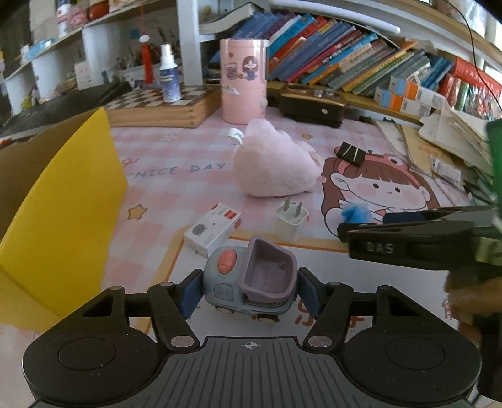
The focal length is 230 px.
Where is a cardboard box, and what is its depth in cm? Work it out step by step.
Pixel: (216, 225)
Edges: (193, 248), (232, 209)
Size in pixels = √((232 − 193)² + (248 − 209)²) = 55 px
Real size ≈ 5.5 cm
Distance = focal length × real size / size in pixels = 230 × 5.5 / 55 = 23.0 cm
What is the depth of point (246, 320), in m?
0.172
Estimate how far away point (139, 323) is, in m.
0.161
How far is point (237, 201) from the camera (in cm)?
26.4
